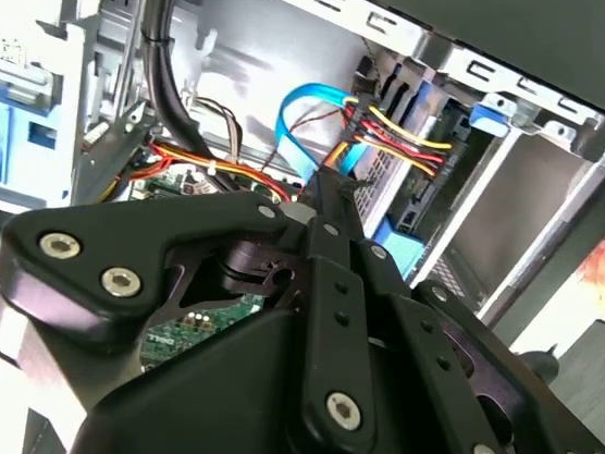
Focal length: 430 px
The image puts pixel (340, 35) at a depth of 32.3 cm.
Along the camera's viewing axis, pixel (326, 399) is 6.5 cm out.
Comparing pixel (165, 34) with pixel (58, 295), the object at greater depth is pixel (165, 34).
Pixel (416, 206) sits 22.5 cm from the camera.
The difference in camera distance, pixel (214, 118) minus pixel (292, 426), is 28.3 cm.
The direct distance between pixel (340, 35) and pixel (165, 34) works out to 16.9 cm.
